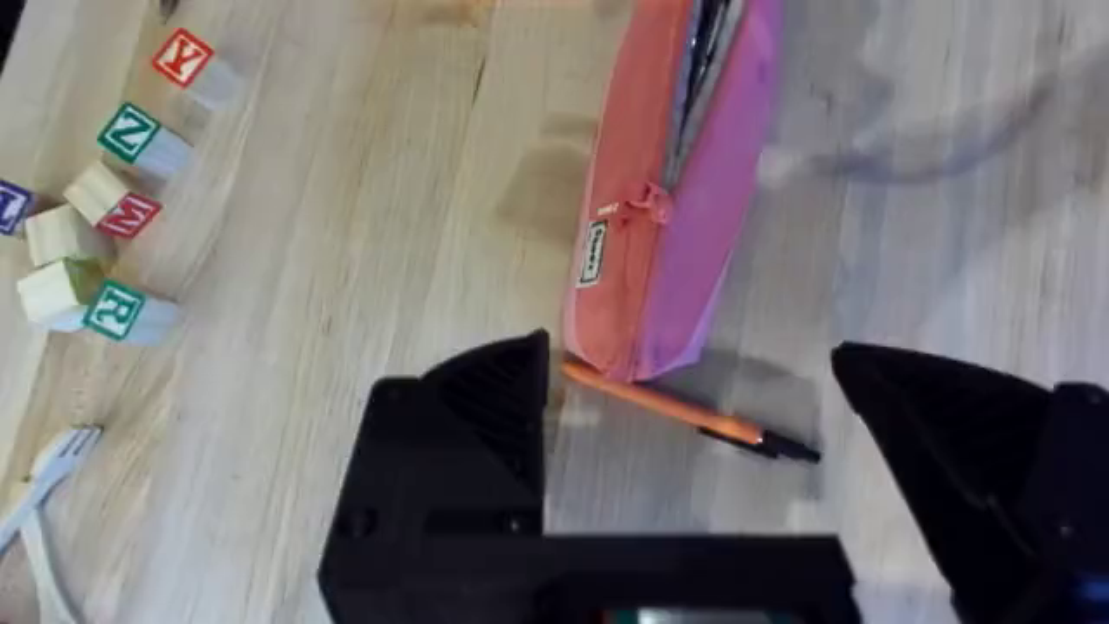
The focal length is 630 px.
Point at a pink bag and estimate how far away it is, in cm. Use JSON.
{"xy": [671, 172], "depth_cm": 28.3}
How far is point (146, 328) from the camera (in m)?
0.366
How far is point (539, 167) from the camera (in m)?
0.382
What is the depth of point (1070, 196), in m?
0.358
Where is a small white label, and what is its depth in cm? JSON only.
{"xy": [595, 236], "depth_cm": 31.9}
